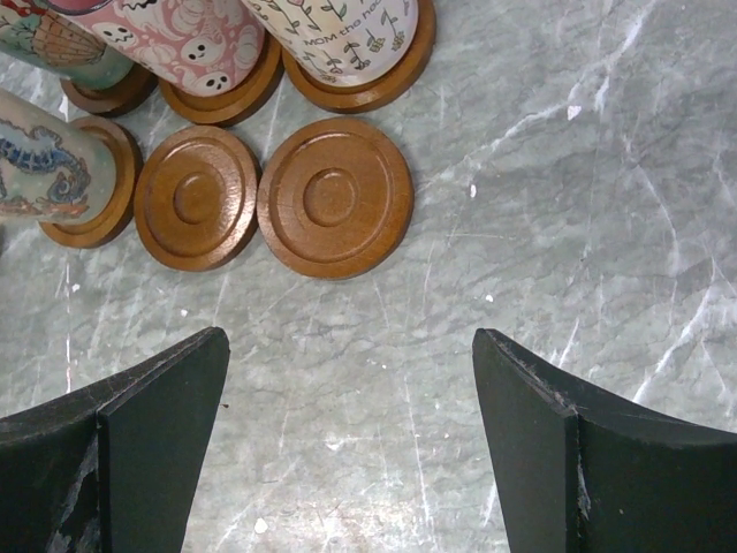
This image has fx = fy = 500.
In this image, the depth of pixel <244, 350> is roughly 35.6 cm.
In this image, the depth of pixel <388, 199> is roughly 31.9 cm.
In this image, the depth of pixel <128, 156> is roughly 39.1 cm.
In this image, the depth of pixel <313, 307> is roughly 34.1 cm.
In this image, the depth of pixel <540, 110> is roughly 30.5 cm.
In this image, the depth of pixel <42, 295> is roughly 42.3 cm.
